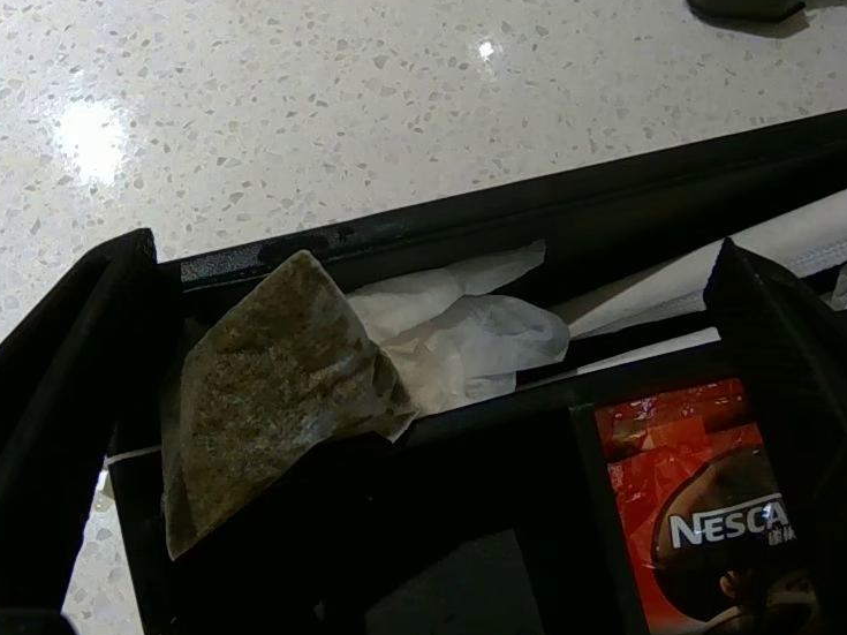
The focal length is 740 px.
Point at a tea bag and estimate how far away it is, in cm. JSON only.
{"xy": [288, 382], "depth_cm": 11.2}
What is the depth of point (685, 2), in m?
0.265
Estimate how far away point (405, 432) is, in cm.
12.7
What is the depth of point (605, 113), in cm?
24.9
